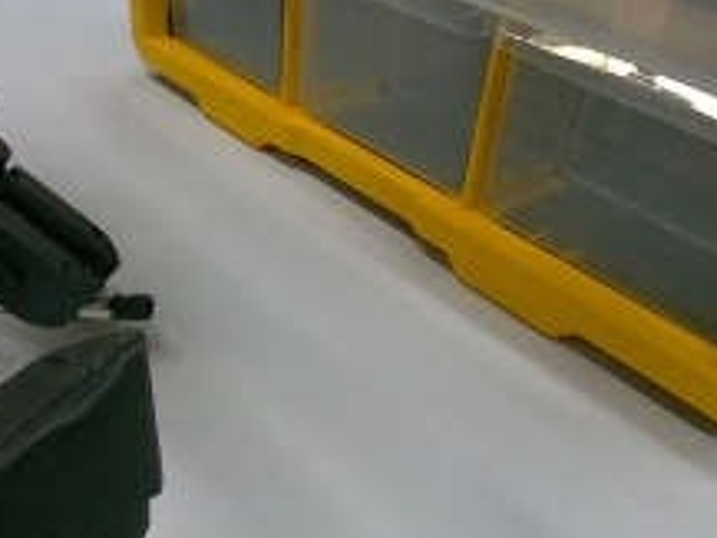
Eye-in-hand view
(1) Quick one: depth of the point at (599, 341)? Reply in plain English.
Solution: Close to 9.6 in.
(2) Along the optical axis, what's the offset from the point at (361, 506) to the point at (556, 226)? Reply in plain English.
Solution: Around 2.8 in, I think.
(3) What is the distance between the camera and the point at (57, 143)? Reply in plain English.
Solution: It's roughly 14.1 in from the lens.
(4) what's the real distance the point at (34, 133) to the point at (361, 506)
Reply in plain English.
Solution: Around 10.4 in.
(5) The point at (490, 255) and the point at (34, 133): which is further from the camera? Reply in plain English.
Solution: The more distant is the point at (34, 133).
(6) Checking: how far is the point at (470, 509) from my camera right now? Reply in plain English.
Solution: Around 7.5 in.
